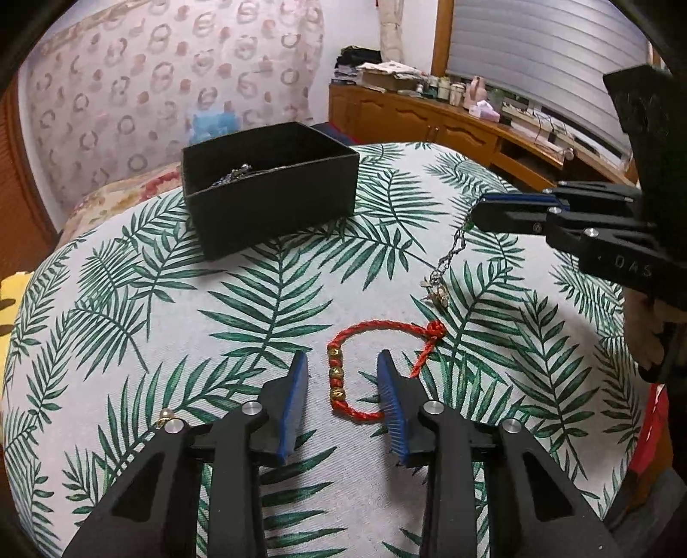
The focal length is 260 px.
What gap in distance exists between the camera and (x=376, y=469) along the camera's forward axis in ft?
0.326

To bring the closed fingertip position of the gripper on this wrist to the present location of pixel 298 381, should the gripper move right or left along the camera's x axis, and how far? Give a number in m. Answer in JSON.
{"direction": "left", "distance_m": 0.017}

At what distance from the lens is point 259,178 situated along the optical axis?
0.495 feet

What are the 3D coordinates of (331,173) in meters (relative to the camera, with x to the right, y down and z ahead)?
(-0.009, -0.086, 0.177)

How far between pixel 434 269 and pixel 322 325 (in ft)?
0.302

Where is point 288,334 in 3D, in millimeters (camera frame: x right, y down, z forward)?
(-30, 23, 143)

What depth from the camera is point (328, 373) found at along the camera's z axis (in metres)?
0.130

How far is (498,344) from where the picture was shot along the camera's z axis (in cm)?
14.5

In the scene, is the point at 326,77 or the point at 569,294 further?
the point at 326,77

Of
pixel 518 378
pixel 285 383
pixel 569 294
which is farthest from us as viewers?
pixel 569 294

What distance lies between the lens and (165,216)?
215mm

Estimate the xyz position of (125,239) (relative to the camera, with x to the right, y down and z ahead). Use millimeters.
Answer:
(-218, -52, 193)

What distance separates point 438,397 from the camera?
0.403ft

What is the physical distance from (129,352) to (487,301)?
0.244 m

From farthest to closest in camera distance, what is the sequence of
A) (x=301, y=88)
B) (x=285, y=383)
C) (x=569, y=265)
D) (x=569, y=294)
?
(x=301, y=88), (x=569, y=265), (x=569, y=294), (x=285, y=383)

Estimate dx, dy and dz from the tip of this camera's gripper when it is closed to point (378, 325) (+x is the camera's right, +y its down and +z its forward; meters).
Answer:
(0.020, -0.016, 0.020)

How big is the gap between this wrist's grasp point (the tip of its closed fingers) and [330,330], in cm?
2.2

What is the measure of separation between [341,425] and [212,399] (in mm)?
66

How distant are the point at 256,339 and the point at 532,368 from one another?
0.172 m

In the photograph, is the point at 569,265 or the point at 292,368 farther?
the point at 569,265

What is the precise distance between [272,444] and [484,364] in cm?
12.5

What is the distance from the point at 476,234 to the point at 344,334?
163mm

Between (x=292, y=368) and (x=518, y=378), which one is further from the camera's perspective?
(x=518, y=378)

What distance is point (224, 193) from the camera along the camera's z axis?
145 mm

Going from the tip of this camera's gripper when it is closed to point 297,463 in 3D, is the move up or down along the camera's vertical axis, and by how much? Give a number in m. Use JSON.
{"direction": "down", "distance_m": 0.042}

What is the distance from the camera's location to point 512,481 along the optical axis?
0.148ft

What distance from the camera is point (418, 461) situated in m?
0.065
